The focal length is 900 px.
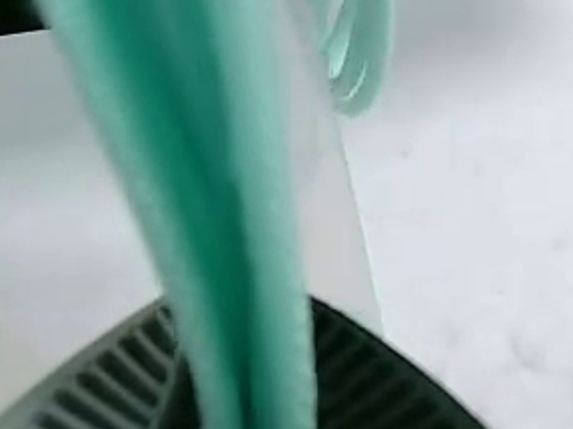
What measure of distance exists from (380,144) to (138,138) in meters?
0.27

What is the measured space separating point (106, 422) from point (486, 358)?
0.20m

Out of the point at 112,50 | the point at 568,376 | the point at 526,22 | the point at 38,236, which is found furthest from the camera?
the point at 526,22

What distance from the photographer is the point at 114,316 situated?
309 mm

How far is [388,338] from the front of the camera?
11.55 inches

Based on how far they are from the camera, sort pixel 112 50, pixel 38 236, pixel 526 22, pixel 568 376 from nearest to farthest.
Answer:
pixel 112 50 → pixel 568 376 → pixel 38 236 → pixel 526 22

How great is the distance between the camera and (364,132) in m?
0.37

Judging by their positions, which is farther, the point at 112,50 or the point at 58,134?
the point at 58,134

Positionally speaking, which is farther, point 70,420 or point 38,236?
point 38,236

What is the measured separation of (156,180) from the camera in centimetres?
9.7

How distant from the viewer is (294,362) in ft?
0.34

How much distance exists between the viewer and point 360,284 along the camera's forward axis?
1.008ft

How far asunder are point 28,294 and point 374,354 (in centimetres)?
23.0

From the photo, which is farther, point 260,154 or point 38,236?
point 38,236

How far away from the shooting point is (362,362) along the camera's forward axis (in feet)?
0.36

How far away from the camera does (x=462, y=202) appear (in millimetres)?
334

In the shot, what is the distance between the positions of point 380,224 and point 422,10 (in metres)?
0.14

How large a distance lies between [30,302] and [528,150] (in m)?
0.19

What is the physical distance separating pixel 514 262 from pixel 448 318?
34mm

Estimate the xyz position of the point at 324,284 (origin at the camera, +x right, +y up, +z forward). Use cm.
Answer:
(1.3, -2.3, 30.1)

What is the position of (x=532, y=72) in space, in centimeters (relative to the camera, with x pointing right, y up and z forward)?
(10.6, 6.1, 38.6)

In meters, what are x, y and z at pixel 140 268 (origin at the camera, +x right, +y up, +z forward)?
(-0.052, -0.019, 0.323)

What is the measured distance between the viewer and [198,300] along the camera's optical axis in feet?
0.33
